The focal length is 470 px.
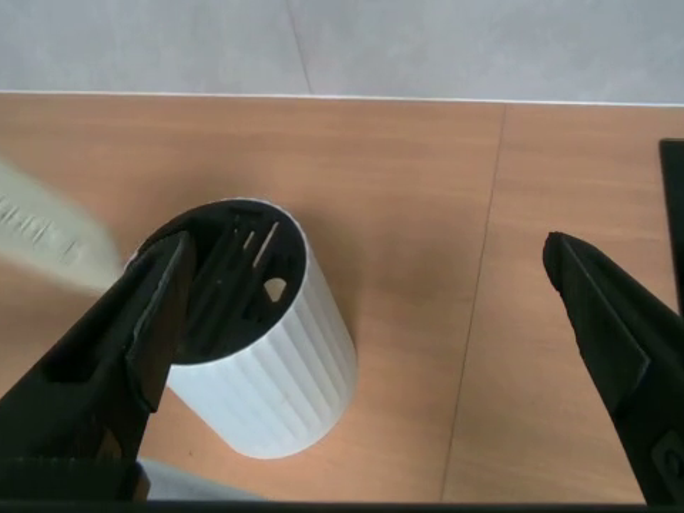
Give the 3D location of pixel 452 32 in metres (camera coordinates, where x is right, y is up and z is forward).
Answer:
(0.149, 0.305, 0.621)

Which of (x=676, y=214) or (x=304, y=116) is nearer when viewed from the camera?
(x=676, y=214)

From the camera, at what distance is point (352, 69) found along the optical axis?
2.343 feet

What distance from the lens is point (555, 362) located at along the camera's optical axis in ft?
1.487

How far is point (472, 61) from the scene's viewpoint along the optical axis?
648 mm

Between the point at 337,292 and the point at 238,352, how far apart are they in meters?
0.261

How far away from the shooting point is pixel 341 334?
42.7cm

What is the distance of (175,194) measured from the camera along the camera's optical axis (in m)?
0.742

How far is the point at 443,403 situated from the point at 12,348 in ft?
1.850

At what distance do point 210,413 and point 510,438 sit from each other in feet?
0.879

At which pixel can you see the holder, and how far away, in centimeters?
(258,355), 31.4 centimeters

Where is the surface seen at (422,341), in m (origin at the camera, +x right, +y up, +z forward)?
(0.086, -0.091, 0.496)

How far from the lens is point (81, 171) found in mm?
844

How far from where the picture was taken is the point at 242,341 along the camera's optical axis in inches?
12.15

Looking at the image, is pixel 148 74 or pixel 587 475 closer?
pixel 587 475

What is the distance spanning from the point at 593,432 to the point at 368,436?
203mm

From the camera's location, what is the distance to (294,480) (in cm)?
43.1

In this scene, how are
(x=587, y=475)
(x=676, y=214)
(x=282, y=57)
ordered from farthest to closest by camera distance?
1. (x=282, y=57)
2. (x=676, y=214)
3. (x=587, y=475)
